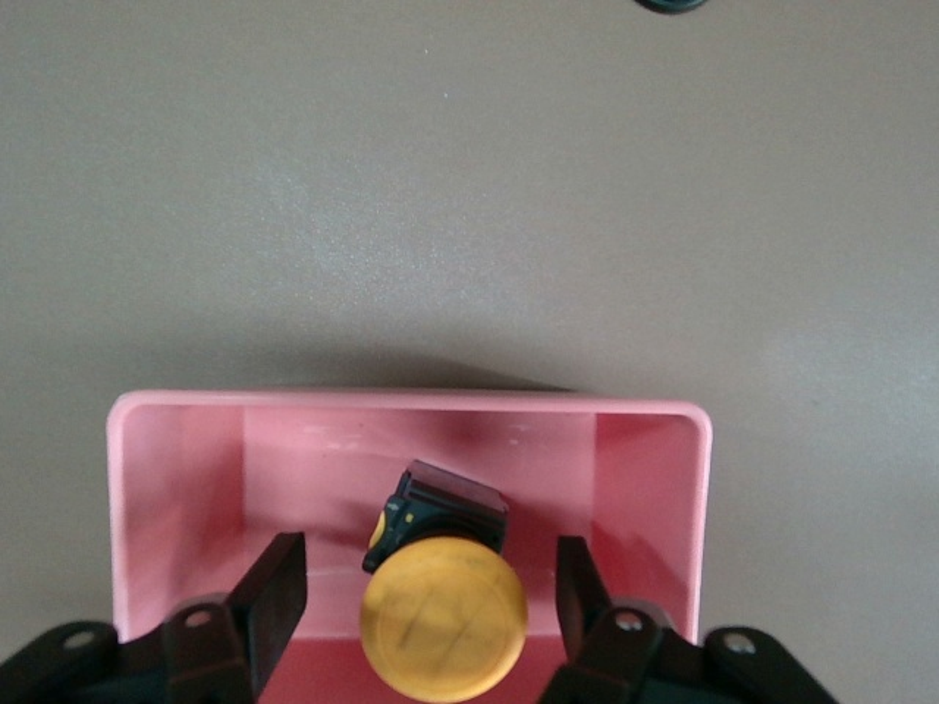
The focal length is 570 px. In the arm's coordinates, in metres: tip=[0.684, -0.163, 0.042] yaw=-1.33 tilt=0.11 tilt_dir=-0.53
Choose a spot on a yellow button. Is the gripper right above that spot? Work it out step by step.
Yellow button: pixel (442, 618)
Spot straight below the gripper: (435, 560)
Error right in the image ≈ 0.000 m
Error up in the image ≈ 0.002 m
Image right, in the arm's axes = (cos(yaw), sin(yaw)) = (cos(-1.33), sin(-1.33)) = (0.238, -0.971)
Image up, in the arm's axes = (-sin(yaw), cos(yaw)) = (0.971, 0.238)
Move = error right × image right + error up × image up = 0.000 × (0.238, -0.971) + 0.002 × (0.971, 0.238) = (0.002, 0.000) m
Goal = tip + move = (0.684, -0.163) + (0.002, 0.000) = (0.686, -0.163) m
Distance to move = √(0.002² + 0.000²) = 0.002 m
Lined up (within 0.02 m)? 0.002 < 0.02, so yes
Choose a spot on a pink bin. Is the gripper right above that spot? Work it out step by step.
Pink bin: pixel (411, 402)
Spot straight below the gripper: (435, 560)
Error right in the image ≈ -0.006 m
Error up in the image ≈ 0.049 m
Image right, in the arm's axes = (cos(yaw), sin(yaw)) = (cos(-1.33), sin(-1.33)) = (0.238, -0.971)
Image up, in the arm's axes = (-sin(yaw), cos(yaw)) = (0.971, 0.238)
Move = error right × image right + error up × image up = -0.006 × (0.238, -0.971) + 0.049 × (0.971, 0.238) = (0.046, 0.017) m
Goal = tip + move = (0.684, -0.163) + (0.046, 0.017) = (0.730, -0.146) m
Distance to move = √(0.046² + 0.017²) = 0.049 m
Lined up (within 0.02 m)? 0.049 ≥ 0.02, so no
